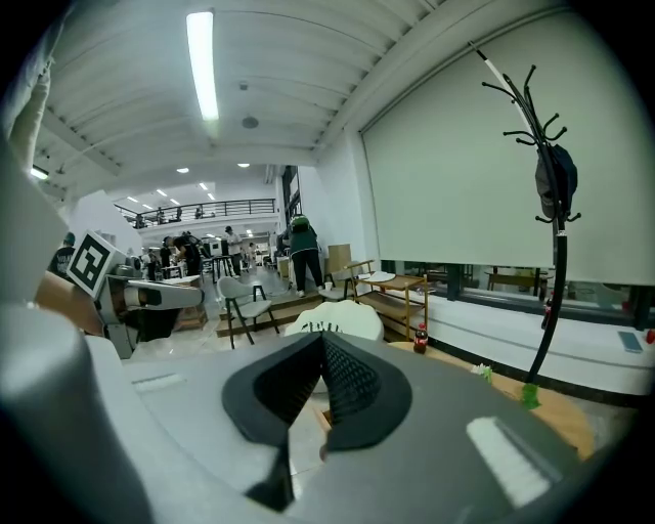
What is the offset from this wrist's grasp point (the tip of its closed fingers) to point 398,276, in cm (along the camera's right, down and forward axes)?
(67.1, 15.5, 118.4)

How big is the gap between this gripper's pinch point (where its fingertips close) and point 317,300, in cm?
244.3

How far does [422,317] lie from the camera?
1200mm

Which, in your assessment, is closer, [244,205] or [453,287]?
[453,287]

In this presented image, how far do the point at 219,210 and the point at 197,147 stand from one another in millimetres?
3568

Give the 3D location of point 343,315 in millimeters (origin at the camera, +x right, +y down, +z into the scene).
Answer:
(174, 555, 1320)

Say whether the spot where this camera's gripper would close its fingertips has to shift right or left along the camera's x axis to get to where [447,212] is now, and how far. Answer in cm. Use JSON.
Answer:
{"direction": "right", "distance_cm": 104.0}

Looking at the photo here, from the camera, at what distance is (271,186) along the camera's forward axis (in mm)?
5037

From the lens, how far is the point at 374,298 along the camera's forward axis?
4.786 feet

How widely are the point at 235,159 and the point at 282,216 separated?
2.862 m

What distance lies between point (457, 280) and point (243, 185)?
19.425 ft

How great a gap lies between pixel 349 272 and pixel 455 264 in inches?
47.90

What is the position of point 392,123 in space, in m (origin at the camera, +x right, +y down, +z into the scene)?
(0.757, -1.433, 1.330)

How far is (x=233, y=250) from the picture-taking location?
146.49 inches

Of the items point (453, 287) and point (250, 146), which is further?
point (250, 146)

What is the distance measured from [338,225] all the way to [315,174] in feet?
4.059

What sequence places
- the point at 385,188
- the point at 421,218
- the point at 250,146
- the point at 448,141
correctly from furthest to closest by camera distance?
the point at 250,146 → the point at 385,188 → the point at 421,218 → the point at 448,141

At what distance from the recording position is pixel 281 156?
237.4 cm

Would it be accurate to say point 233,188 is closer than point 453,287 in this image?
No

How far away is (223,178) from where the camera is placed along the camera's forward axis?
4.470 metres

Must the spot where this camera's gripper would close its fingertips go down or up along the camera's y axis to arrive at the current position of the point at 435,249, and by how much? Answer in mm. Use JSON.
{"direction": "up", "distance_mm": 91}

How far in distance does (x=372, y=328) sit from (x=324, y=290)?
95.5 cm

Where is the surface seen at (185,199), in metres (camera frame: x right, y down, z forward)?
(-5.224, -2.059, 4.556)

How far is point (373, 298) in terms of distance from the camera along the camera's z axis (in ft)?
4.789

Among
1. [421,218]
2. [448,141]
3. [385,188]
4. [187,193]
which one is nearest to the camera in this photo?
[448,141]

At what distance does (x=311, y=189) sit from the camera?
3101mm

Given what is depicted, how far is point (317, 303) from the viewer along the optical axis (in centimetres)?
234.4
